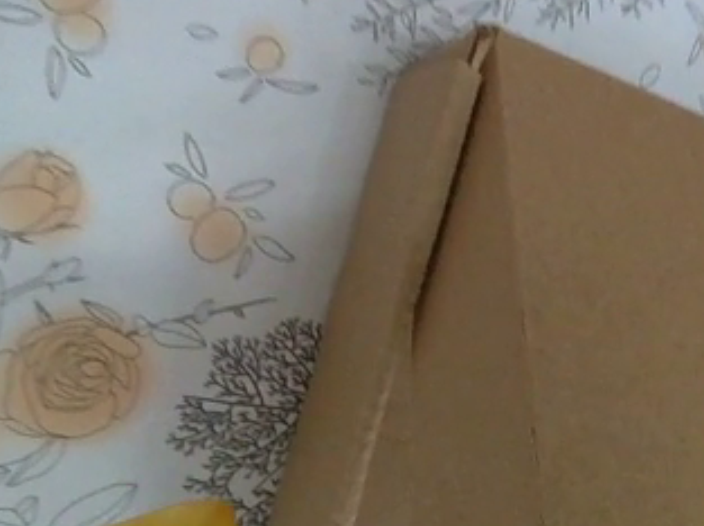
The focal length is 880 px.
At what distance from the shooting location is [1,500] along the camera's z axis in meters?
0.196

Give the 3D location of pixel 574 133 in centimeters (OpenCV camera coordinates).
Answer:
(4.4, -2.6, 17.0)

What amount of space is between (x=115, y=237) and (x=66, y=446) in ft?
0.152

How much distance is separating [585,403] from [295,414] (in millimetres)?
94

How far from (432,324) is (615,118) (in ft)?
0.191

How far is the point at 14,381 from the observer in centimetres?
19.5

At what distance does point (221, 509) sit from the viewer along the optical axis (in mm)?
91

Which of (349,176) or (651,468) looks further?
(349,176)

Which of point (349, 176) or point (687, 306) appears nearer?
point (687, 306)

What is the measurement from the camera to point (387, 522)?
209 millimetres

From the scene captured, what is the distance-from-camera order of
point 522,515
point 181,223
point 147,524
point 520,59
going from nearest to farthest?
point 147,524 → point 522,515 → point 520,59 → point 181,223

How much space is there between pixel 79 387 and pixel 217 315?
3.2 centimetres

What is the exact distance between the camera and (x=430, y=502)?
153mm

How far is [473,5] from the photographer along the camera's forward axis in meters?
0.217

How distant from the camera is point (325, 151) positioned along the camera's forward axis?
21.0 cm

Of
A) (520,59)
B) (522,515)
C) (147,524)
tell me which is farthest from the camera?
(520,59)

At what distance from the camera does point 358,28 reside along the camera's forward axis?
0.209 m

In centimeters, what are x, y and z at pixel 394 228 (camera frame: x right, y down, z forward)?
(0.9, -0.7, 18.5)

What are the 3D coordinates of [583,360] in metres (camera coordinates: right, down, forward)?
(0.038, 0.016, 0.140)

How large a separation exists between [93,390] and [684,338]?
12.5 centimetres

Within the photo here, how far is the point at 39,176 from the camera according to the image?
0.628ft

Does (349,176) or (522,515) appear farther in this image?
(349,176)

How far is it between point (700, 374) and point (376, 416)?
64mm
